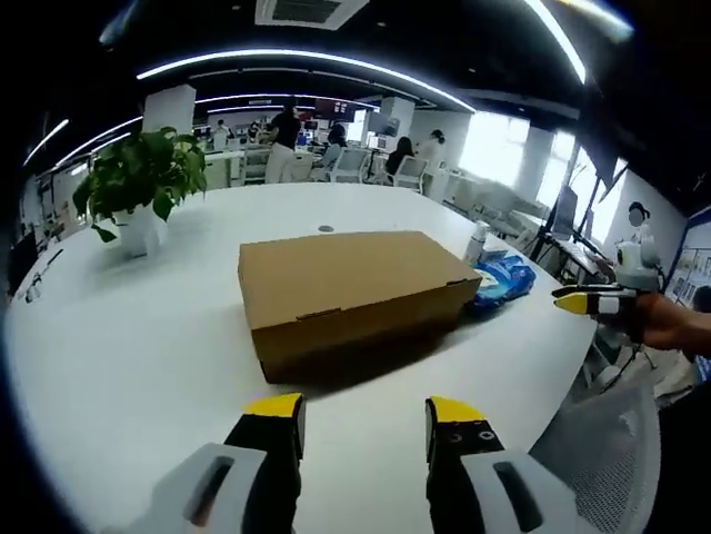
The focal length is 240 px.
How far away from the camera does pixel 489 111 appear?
3247 millimetres

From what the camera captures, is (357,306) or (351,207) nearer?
(357,306)

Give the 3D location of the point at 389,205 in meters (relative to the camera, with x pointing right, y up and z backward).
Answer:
(0.088, 0.320, -0.845)

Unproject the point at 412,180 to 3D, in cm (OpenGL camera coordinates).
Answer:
(62.4, 145.9, -286.0)

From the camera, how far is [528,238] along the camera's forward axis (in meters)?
1.87

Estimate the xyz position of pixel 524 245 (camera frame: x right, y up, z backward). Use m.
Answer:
(1.590, 0.445, -1.928)

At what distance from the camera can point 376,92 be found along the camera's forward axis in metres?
4.22

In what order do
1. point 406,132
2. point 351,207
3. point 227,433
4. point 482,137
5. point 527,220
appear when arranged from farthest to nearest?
point 406,132 → point 482,137 → point 527,220 → point 351,207 → point 227,433

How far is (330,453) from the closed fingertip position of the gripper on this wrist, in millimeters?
115

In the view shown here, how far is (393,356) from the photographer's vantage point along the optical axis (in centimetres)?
28.2

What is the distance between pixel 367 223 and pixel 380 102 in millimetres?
5981

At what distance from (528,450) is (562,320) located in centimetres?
38.8

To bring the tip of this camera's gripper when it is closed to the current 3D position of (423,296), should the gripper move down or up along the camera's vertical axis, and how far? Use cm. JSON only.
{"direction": "up", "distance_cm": 4.3}

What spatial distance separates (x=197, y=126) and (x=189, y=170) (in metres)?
6.37

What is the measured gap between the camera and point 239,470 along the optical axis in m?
0.05

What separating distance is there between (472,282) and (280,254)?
0.25 meters

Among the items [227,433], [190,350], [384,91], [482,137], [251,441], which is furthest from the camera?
[384,91]

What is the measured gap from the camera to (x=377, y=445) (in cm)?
18.8

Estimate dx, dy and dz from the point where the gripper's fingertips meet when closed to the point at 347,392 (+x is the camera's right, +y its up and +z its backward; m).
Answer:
(-0.018, -0.059, -0.109)

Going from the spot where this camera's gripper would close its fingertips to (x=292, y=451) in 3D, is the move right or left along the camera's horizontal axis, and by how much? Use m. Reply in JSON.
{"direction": "left", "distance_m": 0.025}

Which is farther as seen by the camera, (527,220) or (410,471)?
(527,220)

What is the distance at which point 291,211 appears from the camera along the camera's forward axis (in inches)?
25.29

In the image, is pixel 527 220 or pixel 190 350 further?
pixel 527 220

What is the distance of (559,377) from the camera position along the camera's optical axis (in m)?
0.27

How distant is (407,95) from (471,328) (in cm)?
573.9

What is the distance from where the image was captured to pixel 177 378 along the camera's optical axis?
0.622 ft

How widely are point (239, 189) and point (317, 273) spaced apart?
848 millimetres
